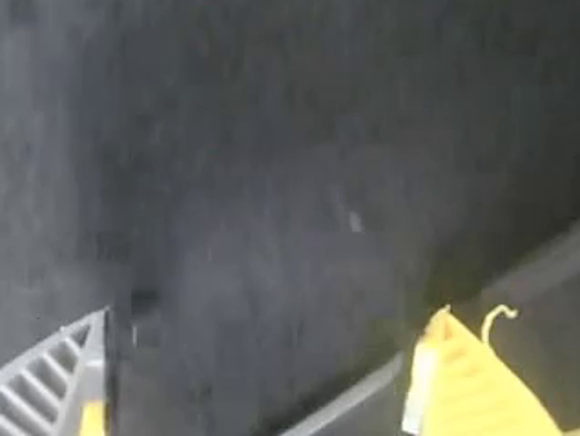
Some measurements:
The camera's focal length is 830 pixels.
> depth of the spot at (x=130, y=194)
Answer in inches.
Depth: 4.5 in.
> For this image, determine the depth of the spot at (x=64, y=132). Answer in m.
Estimated at 0.107 m.
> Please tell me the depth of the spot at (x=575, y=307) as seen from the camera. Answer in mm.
Close to 136 mm.
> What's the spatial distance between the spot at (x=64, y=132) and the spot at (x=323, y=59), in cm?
Approximately 3.5 cm.
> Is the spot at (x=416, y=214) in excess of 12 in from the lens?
No
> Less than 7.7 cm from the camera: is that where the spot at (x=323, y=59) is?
No
